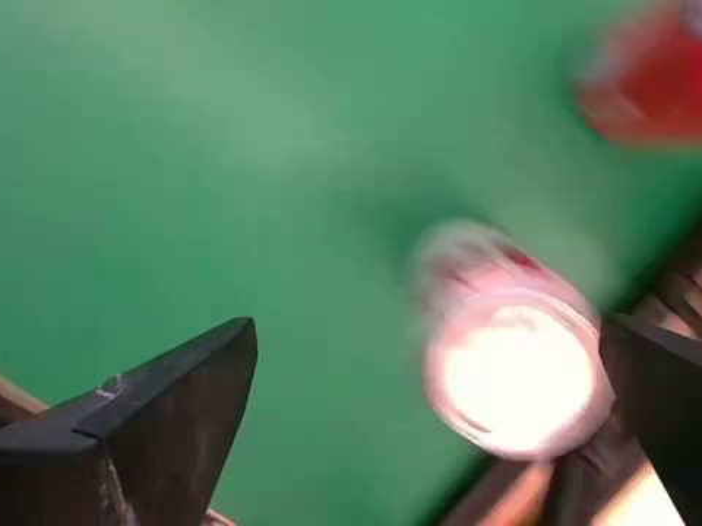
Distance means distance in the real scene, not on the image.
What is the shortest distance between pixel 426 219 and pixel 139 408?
0.705 ft

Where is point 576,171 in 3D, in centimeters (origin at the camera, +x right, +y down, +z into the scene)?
(12.5, -5.1, 25.1)

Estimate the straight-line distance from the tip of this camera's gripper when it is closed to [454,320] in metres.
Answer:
0.05

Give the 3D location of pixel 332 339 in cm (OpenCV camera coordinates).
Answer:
(-1.0, 4.6, 28.9)

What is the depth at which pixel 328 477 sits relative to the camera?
31.0 cm

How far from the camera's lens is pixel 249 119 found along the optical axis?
265 millimetres

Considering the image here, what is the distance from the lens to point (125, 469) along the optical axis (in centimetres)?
6.6

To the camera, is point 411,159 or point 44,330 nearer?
point 411,159

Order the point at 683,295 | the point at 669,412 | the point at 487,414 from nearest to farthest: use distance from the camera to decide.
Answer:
1. the point at 669,412
2. the point at 487,414
3. the point at 683,295

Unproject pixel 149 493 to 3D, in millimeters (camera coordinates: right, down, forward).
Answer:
(-29, 33, 71)

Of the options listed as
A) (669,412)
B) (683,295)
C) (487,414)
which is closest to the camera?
(669,412)

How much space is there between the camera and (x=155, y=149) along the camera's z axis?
27.4 cm

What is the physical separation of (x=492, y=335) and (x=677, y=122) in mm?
109

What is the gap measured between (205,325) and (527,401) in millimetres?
202

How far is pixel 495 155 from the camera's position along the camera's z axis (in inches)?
10.02

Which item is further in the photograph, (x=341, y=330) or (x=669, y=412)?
(x=341, y=330)

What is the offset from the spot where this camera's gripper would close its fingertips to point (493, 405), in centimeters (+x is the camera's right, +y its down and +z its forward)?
(2.7, 3.0, 5.0)

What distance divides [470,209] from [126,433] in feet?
0.74

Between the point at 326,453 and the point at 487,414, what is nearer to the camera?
the point at 487,414

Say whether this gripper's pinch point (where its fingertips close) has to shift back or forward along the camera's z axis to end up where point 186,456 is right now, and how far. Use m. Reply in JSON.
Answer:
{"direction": "back", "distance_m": 0.027}

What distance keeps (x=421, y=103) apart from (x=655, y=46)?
0.12 m

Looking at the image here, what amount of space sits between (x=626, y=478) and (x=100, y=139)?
33.7 cm

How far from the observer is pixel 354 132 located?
0.26m

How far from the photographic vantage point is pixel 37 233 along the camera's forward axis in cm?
29.2

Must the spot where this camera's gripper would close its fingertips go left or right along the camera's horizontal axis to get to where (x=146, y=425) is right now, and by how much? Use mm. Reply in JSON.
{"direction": "left", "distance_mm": 50}

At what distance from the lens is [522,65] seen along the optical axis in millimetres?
242

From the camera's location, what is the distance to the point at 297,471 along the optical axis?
31.2cm
